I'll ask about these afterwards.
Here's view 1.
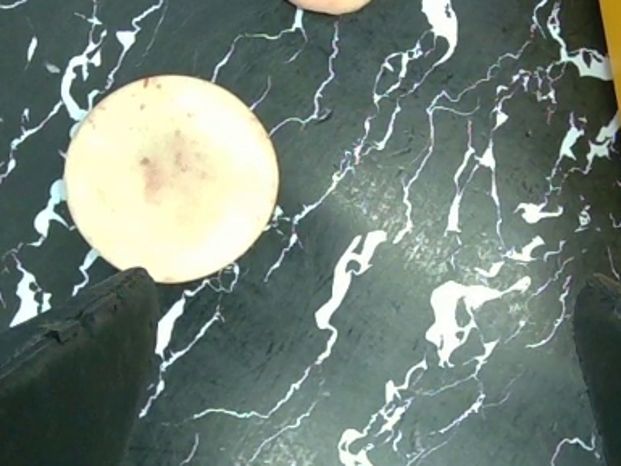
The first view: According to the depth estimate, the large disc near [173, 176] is 12 inches from the camera.
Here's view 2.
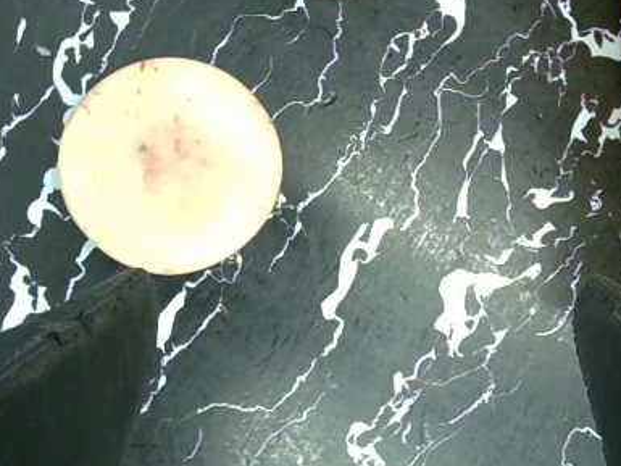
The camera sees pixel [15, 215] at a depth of 12 inches.
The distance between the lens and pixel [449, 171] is 12 inches.
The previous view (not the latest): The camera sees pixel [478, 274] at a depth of 13 inches.
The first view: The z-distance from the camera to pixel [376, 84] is 12 inches.
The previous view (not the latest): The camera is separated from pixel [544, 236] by 13 inches.
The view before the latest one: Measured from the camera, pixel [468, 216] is 13 inches away.
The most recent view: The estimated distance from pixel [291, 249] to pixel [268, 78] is 3 inches.
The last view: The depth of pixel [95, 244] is 11 inches.
